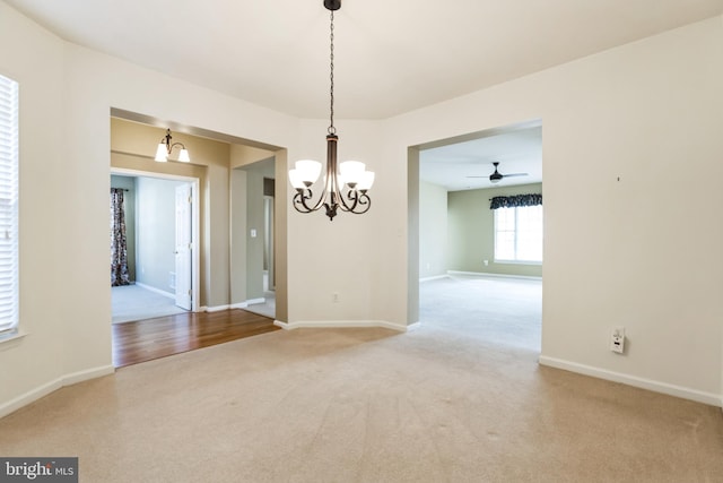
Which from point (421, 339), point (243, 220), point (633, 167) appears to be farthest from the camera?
point (243, 220)

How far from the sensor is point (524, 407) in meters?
2.20

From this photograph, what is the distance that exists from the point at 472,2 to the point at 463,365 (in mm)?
2768

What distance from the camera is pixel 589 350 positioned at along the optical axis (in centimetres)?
275

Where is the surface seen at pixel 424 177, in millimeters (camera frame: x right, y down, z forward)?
(1587, -1629, 8320)

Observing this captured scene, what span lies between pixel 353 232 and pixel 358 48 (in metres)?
2.16

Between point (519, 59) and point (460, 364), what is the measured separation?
8.79ft

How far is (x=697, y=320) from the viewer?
7.64 ft

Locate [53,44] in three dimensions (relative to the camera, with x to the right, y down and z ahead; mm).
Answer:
(-2286, -1460, 2441)

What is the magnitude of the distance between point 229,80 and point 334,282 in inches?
98.7

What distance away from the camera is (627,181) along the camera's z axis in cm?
257

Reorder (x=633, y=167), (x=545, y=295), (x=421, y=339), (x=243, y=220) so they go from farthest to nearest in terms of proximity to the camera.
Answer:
(x=243, y=220) → (x=421, y=339) → (x=545, y=295) → (x=633, y=167)

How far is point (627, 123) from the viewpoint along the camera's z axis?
2.56 metres

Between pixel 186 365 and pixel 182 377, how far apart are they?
10.3 inches

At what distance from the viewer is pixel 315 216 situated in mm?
4195

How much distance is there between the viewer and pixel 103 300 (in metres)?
2.75

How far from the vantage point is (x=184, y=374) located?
274 cm

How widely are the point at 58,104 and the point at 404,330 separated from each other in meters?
3.83

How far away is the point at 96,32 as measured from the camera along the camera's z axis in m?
2.40

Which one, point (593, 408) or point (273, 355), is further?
point (273, 355)

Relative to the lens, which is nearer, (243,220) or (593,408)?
(593,408)

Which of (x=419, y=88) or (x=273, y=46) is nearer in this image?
(x=273, y=46)

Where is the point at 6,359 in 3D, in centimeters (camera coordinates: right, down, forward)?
(-230, 76, 213)
